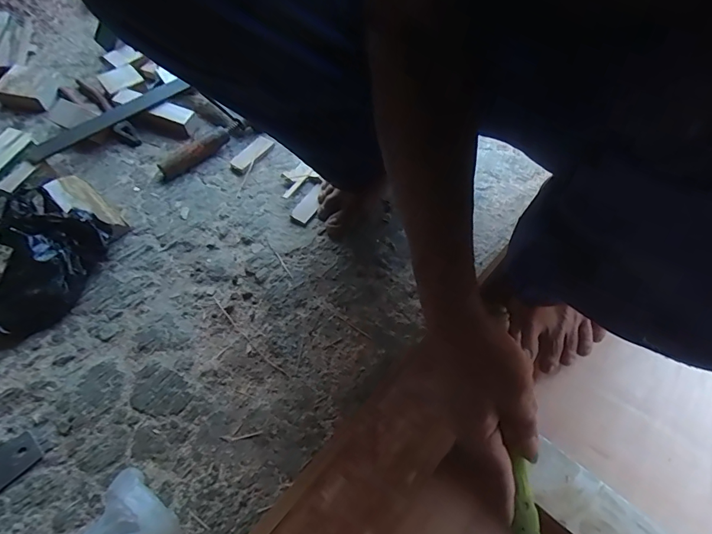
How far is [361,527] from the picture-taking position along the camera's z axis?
371 millimetres

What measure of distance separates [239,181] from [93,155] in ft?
0.78

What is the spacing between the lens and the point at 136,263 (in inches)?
25.34

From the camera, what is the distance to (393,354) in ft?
1.80

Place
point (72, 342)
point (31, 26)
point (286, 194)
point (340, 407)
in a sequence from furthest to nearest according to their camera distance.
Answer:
point (31, 26)
point (286, 194)
point (72, 342)
point (340, 407)

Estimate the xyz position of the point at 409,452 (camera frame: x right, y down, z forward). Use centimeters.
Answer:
(4.8, 16.2, 39.4)

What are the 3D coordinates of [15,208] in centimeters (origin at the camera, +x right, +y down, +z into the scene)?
(-42.8, -7.4, 61.5)

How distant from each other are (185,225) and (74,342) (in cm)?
20.0

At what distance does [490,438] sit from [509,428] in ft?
0.06

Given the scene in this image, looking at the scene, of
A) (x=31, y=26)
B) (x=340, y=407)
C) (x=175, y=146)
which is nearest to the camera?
(x=340, y=407)

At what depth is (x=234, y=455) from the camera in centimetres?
49.8

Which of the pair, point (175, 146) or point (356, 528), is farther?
point (175, 146)

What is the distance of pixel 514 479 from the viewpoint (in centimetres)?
32.4

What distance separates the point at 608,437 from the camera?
419 millimetres

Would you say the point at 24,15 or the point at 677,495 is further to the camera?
the point at 24,15

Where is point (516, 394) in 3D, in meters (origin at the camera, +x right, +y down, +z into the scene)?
(0.111, 0.088, 0.305)

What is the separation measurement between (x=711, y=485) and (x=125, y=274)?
0.70 m

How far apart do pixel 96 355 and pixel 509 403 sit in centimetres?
49.4

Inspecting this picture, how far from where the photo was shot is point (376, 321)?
1.882ft

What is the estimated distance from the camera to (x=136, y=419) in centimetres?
52.4

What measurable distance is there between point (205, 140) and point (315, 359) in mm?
396

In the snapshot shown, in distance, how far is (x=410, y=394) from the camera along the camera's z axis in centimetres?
41.2
